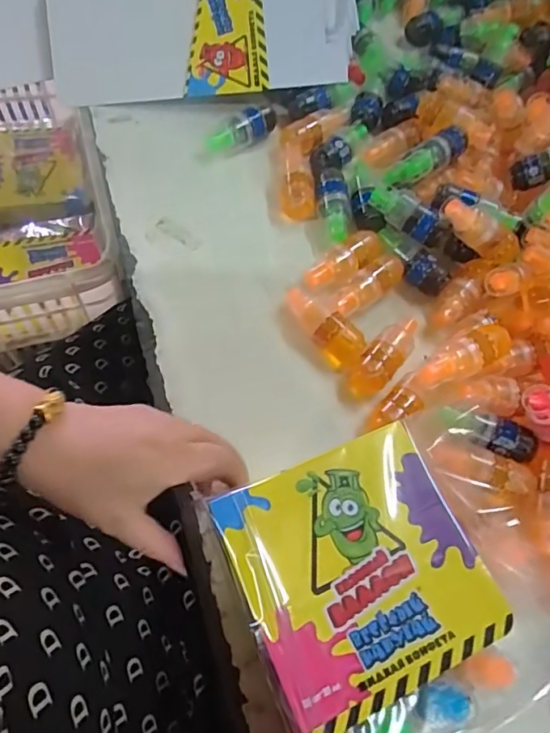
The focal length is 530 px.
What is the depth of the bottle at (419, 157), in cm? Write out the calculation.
Edges: (386, 184), (466, 134)
True size ≈ 8.9 cm
Size in pixels = sqrt((466 - 386)^2 + (184 - 134)^2) = 94 px
Distance from the camera = focal length * true size / size in pixels = 530 * 8.9 / 94 = 50.2 cm
